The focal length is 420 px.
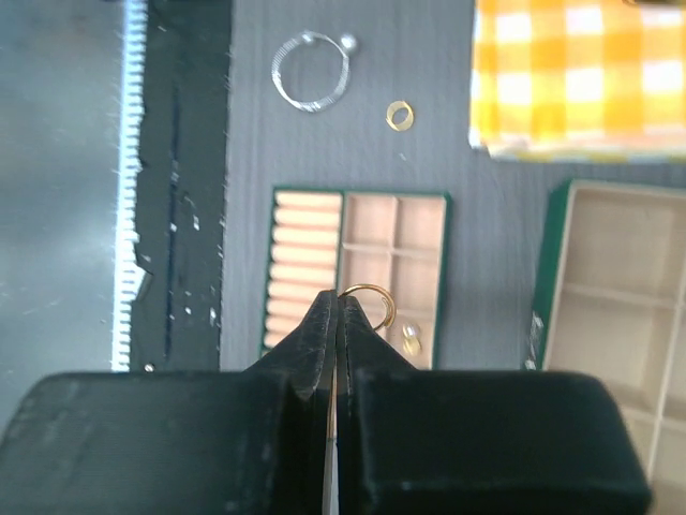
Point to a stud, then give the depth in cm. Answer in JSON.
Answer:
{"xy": [409, 340], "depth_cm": 35.3}

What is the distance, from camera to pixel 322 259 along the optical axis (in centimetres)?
36.6

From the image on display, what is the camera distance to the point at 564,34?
328 mm

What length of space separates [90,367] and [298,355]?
45.8 cm

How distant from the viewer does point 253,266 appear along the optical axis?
403 millimetres

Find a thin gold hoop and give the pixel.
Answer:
(372, 298)

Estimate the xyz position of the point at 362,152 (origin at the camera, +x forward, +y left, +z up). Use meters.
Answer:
(0.376, -0.016, 0.093)

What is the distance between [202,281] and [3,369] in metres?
0.284

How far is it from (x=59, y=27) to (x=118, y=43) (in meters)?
0.086

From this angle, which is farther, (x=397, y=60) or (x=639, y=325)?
(x=397, y=60)

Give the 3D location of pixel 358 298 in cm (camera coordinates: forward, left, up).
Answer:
(36.5, -1.2, -3.6)

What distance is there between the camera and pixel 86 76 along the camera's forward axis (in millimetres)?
458

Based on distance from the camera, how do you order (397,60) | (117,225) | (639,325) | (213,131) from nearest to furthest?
1. (639,325)
2. (397,60)
3. (213,131)
4. (117,225)

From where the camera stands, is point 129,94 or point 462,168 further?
point 129,94

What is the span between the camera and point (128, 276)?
438 millimetres

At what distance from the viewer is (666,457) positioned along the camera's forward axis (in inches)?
12.09

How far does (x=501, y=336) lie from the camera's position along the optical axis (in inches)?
13.51

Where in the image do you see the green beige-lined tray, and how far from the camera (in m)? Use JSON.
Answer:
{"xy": [418, 225], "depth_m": 0.358}

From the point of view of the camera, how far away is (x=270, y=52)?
40.1cm

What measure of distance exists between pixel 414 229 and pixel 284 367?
288 millimetres
